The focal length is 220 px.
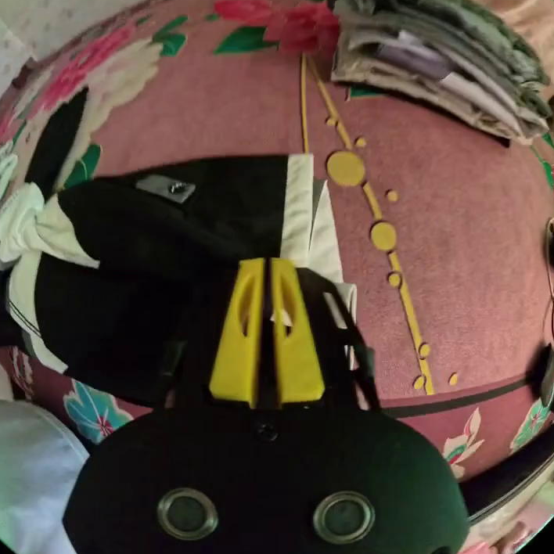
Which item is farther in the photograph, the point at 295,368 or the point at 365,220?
the point at 365,220

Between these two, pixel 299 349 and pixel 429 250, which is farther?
pixel 429 250

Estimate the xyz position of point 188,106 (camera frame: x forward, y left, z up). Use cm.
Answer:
(29.0, 15.0, 29.2)

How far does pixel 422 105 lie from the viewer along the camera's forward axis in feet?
0.87

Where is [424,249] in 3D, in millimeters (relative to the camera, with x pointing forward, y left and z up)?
(238, -184, 32)

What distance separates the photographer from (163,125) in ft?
0.94

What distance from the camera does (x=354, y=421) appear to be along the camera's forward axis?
0.05m

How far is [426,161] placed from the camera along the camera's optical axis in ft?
0.83

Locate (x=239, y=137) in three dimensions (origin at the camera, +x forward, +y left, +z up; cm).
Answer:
(27.4, 5.2, 20.0)

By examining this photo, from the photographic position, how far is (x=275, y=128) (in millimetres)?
273

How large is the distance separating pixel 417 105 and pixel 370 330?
1.263ft

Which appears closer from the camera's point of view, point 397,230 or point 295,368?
point 295,368

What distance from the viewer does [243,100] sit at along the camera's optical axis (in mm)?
284

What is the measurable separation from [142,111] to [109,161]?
0.12 m

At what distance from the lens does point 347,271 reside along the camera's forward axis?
24.2 centimetres

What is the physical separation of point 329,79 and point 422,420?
54.3cm

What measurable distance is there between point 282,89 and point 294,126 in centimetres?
9.5

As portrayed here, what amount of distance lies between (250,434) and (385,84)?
44.1 cm

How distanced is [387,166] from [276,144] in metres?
0.16

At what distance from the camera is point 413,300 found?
233 millimetres

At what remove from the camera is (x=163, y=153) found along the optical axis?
27.8cm
